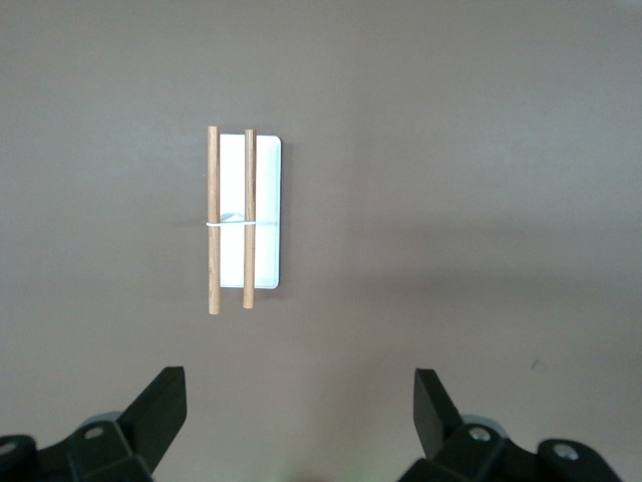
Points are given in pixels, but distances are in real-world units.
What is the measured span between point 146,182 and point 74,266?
186 mm

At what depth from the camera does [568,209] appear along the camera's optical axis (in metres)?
0.625

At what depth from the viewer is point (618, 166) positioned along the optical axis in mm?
615

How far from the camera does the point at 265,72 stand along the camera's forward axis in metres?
0.585

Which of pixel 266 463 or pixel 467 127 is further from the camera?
pixel 266 463

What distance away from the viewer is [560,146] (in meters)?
0.609

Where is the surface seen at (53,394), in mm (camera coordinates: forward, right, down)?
(663, -465, 256)

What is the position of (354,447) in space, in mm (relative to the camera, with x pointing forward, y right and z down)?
(688, 54, 359)

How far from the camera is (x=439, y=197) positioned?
0.619 meters

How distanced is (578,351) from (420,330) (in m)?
0.279

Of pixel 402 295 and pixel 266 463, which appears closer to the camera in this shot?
pixel 402 295

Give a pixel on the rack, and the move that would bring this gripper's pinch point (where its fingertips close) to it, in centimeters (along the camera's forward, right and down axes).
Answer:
(247,215), offset (35.6, -9.2, -10.2)

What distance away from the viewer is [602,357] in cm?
66.7

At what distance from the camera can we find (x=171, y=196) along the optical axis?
0.613 metres

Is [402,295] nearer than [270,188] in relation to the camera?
No

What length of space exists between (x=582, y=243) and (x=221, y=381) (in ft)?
2.120

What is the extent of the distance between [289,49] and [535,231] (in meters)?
0.482

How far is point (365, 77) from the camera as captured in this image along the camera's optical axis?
1.930 ft
